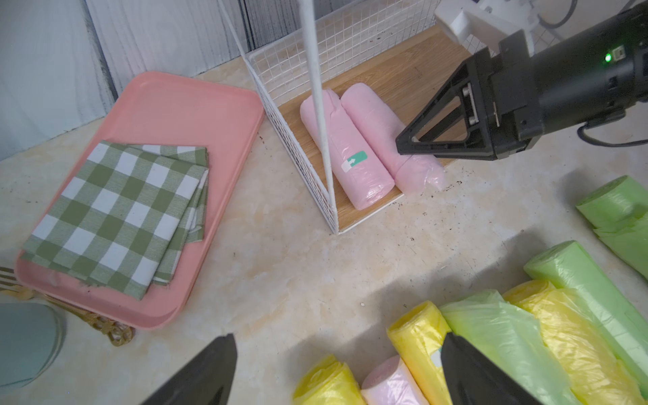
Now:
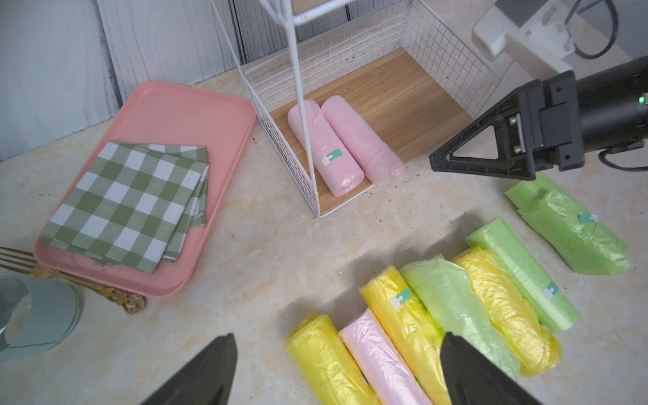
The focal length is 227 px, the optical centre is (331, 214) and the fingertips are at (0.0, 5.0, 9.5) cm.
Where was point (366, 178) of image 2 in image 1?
[396, 187]
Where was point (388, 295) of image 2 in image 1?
[429, 347]
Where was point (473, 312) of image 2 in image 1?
[550, 382]
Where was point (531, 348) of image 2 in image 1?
out of view
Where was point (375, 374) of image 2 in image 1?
out of view
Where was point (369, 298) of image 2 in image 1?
[402, 346]
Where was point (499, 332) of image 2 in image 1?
out of view
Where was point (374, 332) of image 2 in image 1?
[409, 397]
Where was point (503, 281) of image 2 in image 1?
[588, 334]
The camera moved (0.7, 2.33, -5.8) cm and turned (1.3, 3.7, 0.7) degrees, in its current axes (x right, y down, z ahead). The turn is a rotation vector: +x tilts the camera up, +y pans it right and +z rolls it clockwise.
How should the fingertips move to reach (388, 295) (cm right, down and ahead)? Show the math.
Match in image 1: (429, 347)
Lens distortion: small
With the camera's turn undone = (429, 347) rotated by (-1.3, -3.7, -0.7) degrees = (415, 349)
Disparity in y = 349 - 295 = 54 px
Pixels from centre = 349 - 214 = 135 px
Depth = (focal length * move down - pixels from centre * move ahead) / disparity = (227 * 2.33 - 135 * (-5.8)) / 54 = (528.91 - (-783)) / 54 = 1311.91 / 54 = 24.3 cm
Right of the camera: about 6.1 cm
Down from the camera: about 8.0 cm
Offset = (right, down, depth) - fingertips = (6.1, 8.0, 24.3) - (0.0, 5.0, 9.5) = (6.1, 3.0, 14.8) cm
Between the fingers? no
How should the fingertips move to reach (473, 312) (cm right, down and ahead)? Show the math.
Match in image 1: (550, 382)
Lens distortion: small
With the camera's turn undone = (550, 382) rotated by (-1.3, -3.7, -0.7) degrees = (528, 378)
Disparity in y = 378 - 312 = 66 px
Pixels from centre = 378 - 214 = 164 px
Depth = (focal length * move down - pixels from centre * move ahead) / disparity = (227 * 2.33 - 164 * (-5.8)) / 66 = (528.91 - (-951.2)) / 66 = 1480.11 / 66 = 22.4 cm
Right of the camera: about 13.9 cm
Down from the camera: about 8.9 cm
Offset = (right, down, depth) - fingertips = (13.9, 8.9, 22.4) - (0.0, 5.0, 9.5) = (13.9, 3.9, 12.9) cm
Between the fingers? no
